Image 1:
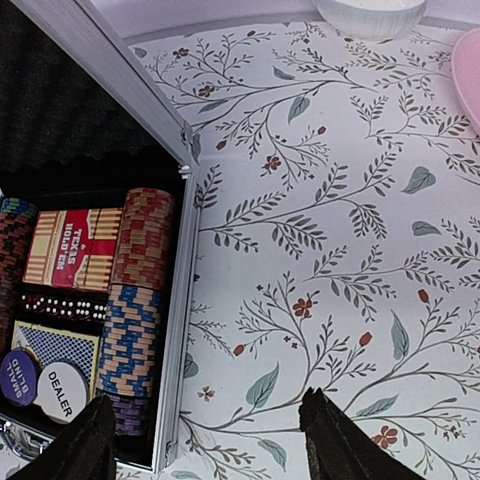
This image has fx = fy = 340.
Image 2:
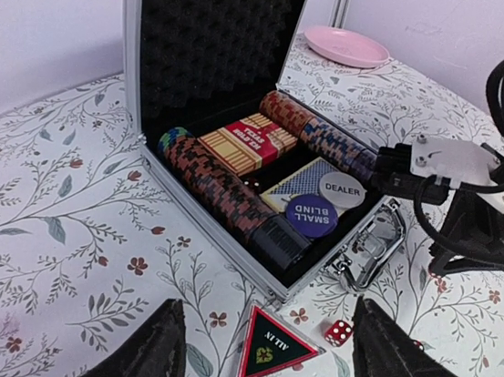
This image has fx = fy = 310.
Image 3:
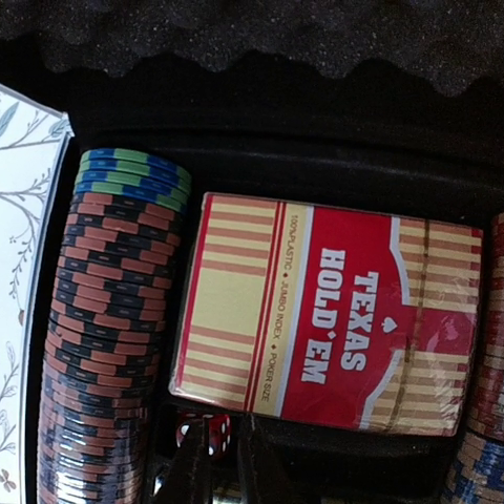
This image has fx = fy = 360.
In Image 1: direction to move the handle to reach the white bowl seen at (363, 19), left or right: right
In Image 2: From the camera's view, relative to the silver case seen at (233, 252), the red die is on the right.
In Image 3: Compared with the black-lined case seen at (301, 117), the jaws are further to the left in the image.
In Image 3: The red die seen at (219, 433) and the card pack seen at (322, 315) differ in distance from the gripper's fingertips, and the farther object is the card pack.
